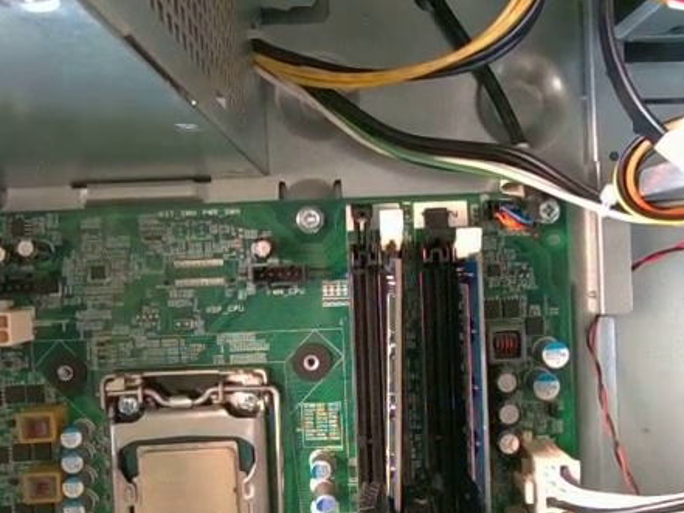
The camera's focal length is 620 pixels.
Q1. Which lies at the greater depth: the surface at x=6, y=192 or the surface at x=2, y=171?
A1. The surface at x=6, y=192

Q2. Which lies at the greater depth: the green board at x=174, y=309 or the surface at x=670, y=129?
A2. The green board at x=174, y=309

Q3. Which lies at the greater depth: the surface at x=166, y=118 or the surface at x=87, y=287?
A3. The surface at x=87, y=287

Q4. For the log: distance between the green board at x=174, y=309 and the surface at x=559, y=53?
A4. Roughly 0.147 metres

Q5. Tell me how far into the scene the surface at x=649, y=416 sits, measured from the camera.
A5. Roughly 0.202 metres

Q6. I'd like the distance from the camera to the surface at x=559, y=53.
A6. Roughly 0.199 metres

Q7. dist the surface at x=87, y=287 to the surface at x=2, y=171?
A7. Roughly 0.041 metres

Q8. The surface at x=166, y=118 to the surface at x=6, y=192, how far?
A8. Roughly 0.112 metres

